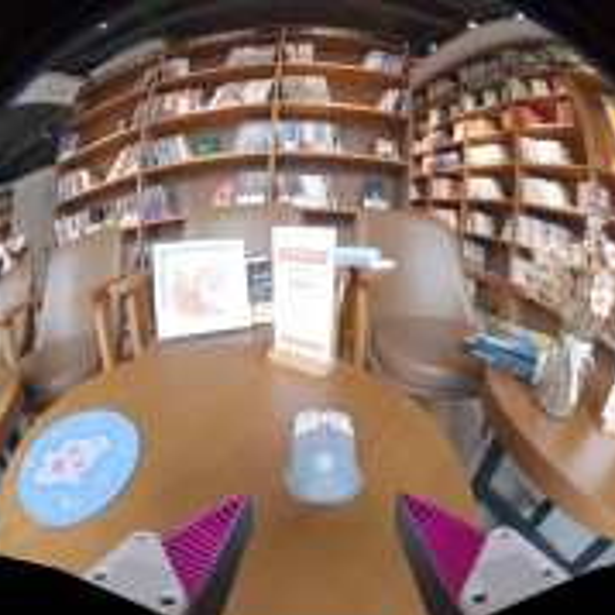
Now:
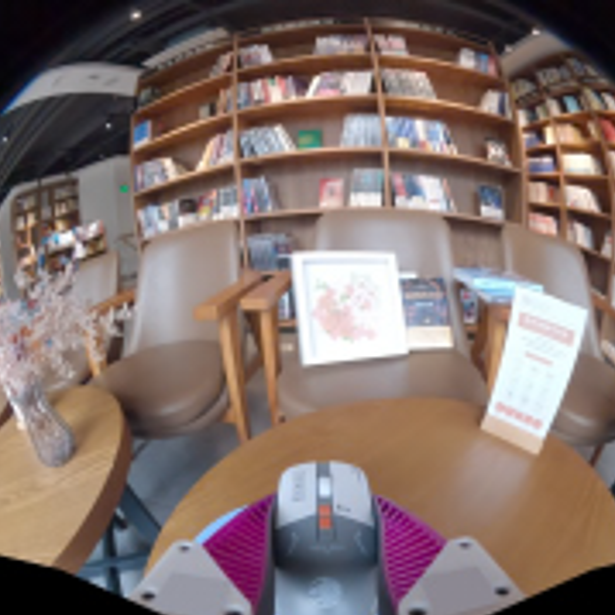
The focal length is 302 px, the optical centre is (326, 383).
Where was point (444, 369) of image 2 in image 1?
hidden
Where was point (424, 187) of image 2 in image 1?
[307, 186]
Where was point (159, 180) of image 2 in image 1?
[75, 191]
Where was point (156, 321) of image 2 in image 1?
[57, 319]
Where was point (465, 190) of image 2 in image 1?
[351, 187]
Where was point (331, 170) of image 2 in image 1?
[224, 175]
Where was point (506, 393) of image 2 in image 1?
[284, 323]
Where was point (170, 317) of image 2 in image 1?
[67, 314]
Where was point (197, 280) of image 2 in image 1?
[88, 278]
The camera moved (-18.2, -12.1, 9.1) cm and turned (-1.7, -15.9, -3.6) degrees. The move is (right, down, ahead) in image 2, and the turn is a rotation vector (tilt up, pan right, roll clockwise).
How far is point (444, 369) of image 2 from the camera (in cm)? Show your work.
Same point in image 1: hidden, so can't triangulate
Depth by eye ≈ 72.4 cm
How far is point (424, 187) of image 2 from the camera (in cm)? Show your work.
Same point in image 1: (307, 186)
Lens distortion: too large to triangulate
Depth by eye ≈ 138.0 cm
